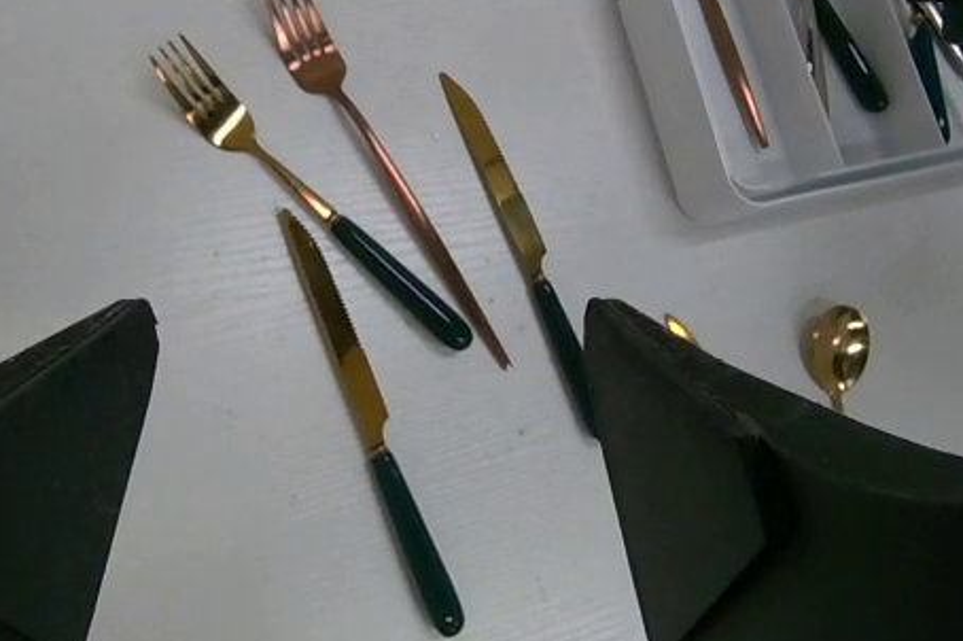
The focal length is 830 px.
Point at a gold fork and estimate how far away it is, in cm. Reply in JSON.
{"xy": [213, 109], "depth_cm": 37.5}
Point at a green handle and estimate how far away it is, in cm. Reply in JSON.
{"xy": [435, 586], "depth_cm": 35.1}
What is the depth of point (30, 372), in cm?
10.5
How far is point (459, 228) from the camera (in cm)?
40.3
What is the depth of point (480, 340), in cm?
39.3
